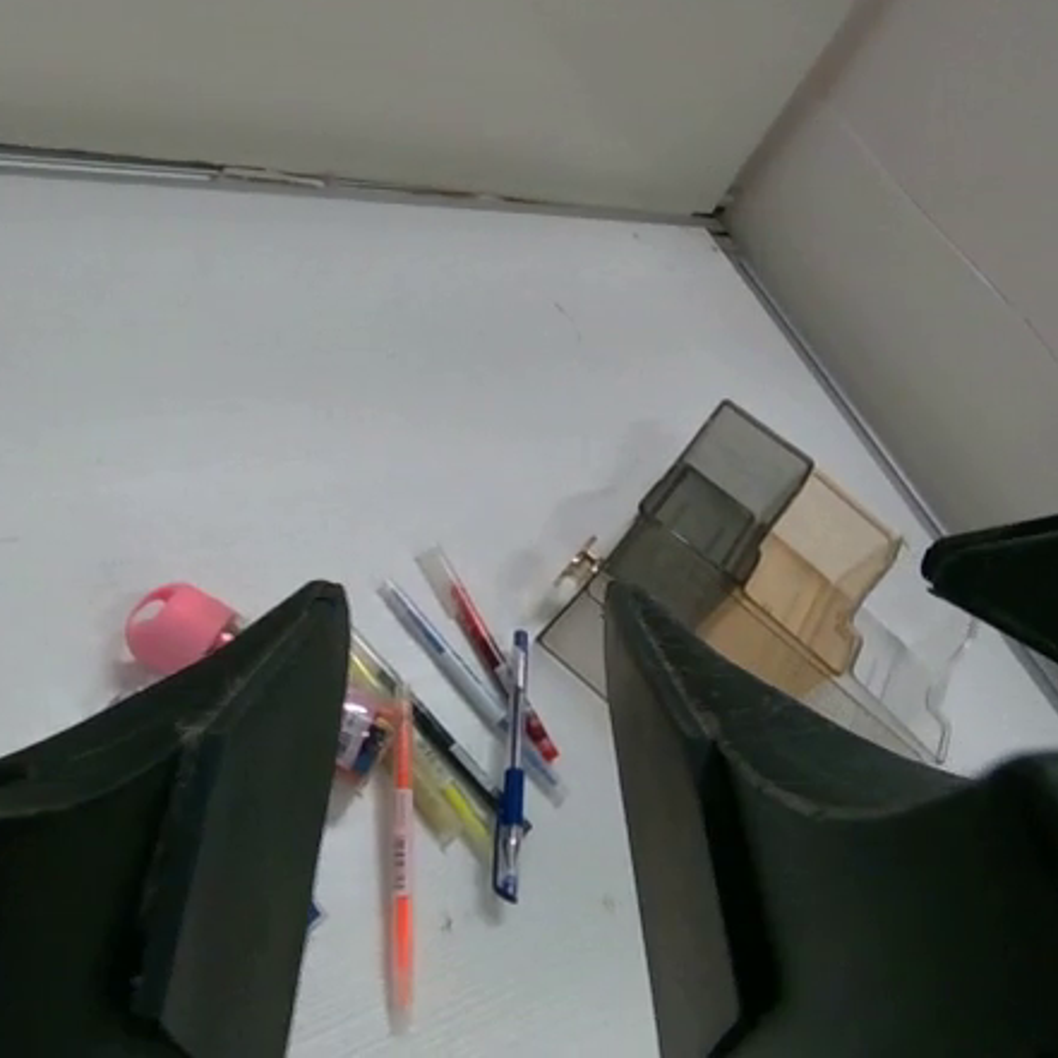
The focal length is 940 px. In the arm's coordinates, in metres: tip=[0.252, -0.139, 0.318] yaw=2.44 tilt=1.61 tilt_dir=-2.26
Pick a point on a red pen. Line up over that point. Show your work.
Red pen: pixel (437, 567)
Going straight down, the gripper lands at: (161, 1022)
Offset right in the image ~ 0.101 m
Offset up in the image ~ 0.250 m
Image right, in the arm's axes = (cos(yaw), sin(yaw)) = (cos(2.44), sin(2.44)) = (-0.764, 0.645)
Image up, in the arm's axes = (-sin(yaw), cos(yaw)) = (-0.645, -0.764)
Move = offset right * image right + offset up * image up = 0.101 * (-0.764, 0.645) + 0.250 * (-0.645, -0.764) = (-0.238, -0.126) m
Goal = tip + move = (0.252, -0.139) + (-0.238, -0.126) = (0.014, -0.265) m
Distance to move = sqrt((-0.238)**2 + (-0.126)**2) = 0.269 m
Lined up before moving (within 0.02 m)? 0.269 >= 0.02, so no
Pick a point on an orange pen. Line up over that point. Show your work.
Orange pen: pixel (404, 708)
Going straight down, the gripper lands at: (161, 1022)
Offset right in the image ~ 0.086 m
Offset up in the image ~ 0.150 m
Image right, in the arm's axes = (cos(yaw), sin(yaw)) = (cos(2.44), sin(2.44)) = (-0.764, 0.645)
Image up, in the arm's axes = (-sin(yaw), cos(yaw)) = (-0.645, -0.764)
Move = offset right * image right + offset up * image up = 0.086 * (-0.764, 0.645) + 0.150 * (-0.645, -0.764) = (-0.162, -0.059) m
Goal = tip + move = (0.252, -0.139) + (-0.162, -0.059) = (0.090, -0.198) m
Distance to move = sqrt((-0.162)**2 + (-0.059)**2) = 0.172 m
Lined up before moving (within 0.02 m)? 0.172 >= 0.02, so no
